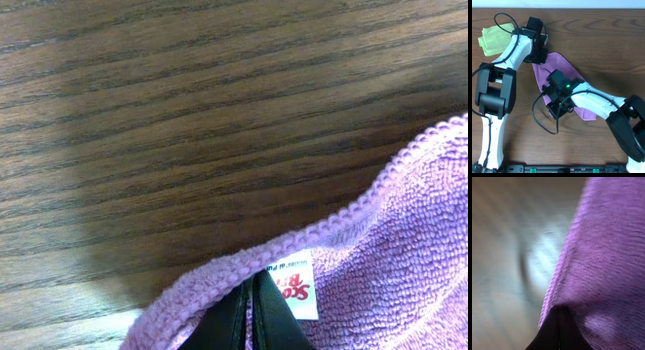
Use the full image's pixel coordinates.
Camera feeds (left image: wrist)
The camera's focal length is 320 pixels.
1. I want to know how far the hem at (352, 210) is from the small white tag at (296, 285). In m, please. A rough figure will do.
0.03 meters.
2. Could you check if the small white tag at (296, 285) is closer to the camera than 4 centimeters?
No.
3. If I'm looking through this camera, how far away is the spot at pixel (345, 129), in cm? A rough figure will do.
9 centimeters.
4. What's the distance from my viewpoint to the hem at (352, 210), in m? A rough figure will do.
0.08 meters.
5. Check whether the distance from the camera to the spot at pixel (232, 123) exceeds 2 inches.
Yes.
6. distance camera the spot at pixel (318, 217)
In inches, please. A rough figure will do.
4 inches.
